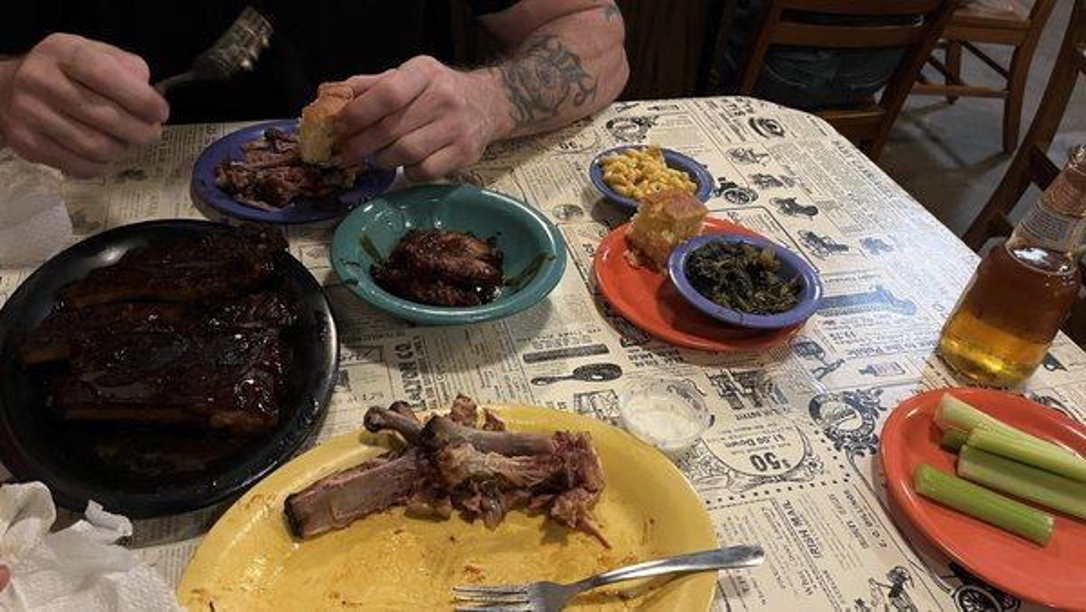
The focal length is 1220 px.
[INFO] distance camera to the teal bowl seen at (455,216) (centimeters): 87
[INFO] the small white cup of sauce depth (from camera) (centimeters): 73
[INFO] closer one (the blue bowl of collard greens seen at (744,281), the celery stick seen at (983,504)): celery stick
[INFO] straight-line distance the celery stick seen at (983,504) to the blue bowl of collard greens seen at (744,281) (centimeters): 22
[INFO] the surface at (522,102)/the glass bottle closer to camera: glass bottle
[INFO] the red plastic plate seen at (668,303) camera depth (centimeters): 83
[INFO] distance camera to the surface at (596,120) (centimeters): 104
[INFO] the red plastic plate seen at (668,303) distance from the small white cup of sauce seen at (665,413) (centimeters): 12
